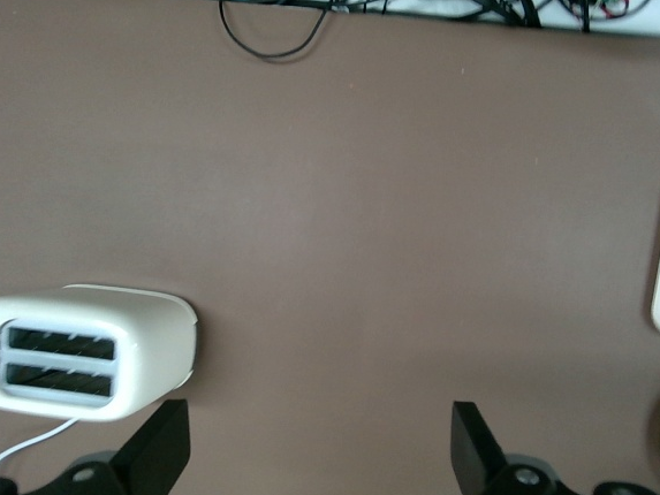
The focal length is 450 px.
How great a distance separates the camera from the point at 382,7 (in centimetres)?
62.7

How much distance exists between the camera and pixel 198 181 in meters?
0.653

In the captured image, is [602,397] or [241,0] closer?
[602,397]

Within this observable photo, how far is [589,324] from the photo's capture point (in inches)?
23.28

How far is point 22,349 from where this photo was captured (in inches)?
20.73

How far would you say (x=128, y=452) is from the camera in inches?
4.61

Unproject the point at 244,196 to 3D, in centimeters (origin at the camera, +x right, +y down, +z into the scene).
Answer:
(-12.1, -7.3, 64.6)

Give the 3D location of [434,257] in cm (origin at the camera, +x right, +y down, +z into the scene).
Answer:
(14.6, 1.4, 61.5)

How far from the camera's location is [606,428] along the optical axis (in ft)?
1.928

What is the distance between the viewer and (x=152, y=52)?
2.175ft

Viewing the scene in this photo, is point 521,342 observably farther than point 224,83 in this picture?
No

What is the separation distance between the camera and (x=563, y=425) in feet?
1.947

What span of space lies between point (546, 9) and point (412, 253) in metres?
0.378

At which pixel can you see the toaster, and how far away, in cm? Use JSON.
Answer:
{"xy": [85, 351], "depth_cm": 52.7}

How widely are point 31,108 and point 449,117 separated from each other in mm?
614

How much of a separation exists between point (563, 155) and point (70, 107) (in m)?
0.711

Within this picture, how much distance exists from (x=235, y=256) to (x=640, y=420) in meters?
0.607
